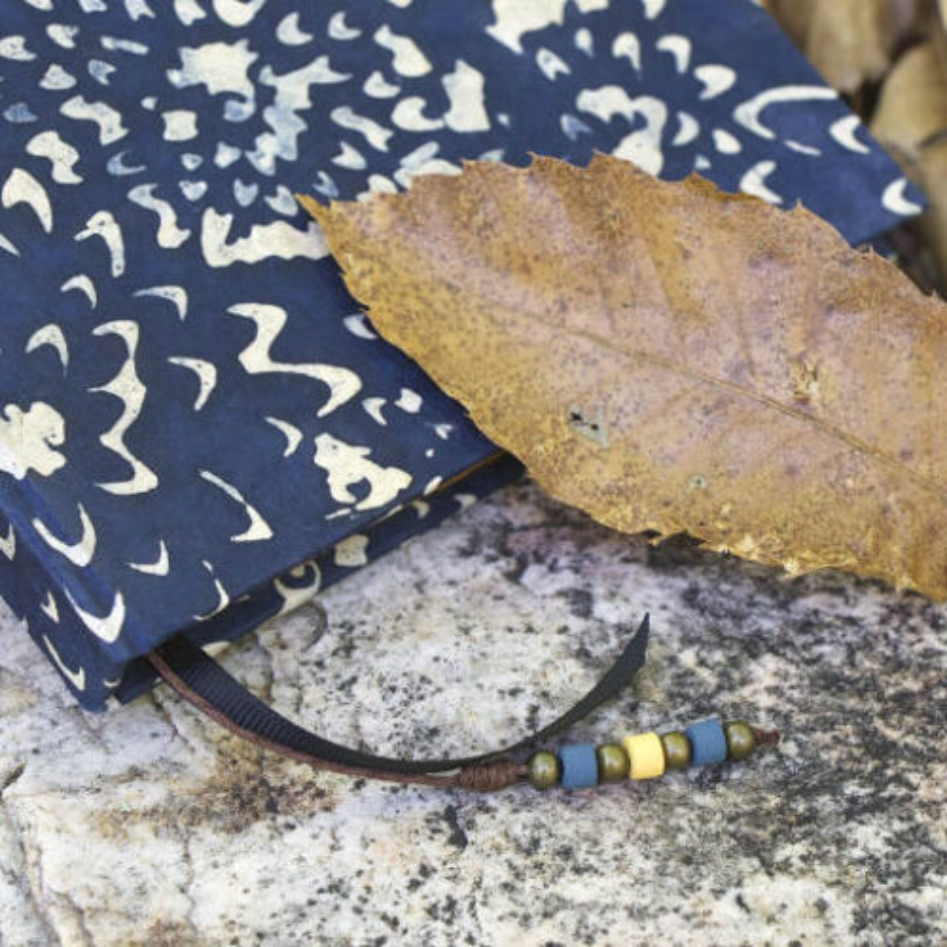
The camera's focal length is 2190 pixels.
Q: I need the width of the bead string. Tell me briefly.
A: 0.7 cm or so.
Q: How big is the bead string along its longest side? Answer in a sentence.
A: My estimate is 4.0 cm.
